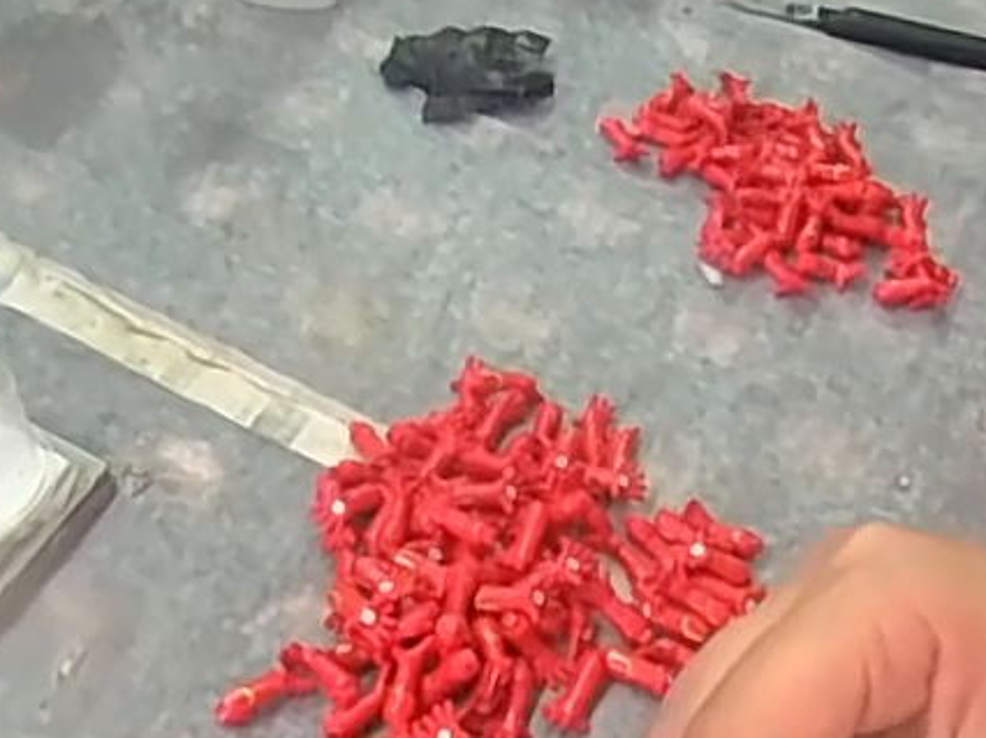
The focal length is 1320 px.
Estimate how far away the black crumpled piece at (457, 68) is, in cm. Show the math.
Edges: (379, 73), (550, 45)
Real size ≈ 6.4 cm
Apparent size = √((550 - 379)² + (73 - 45)²) = 173 px
Depth = focal length · real size / apparent size = 1320 · 6.4 / 173 = 48.8 cm
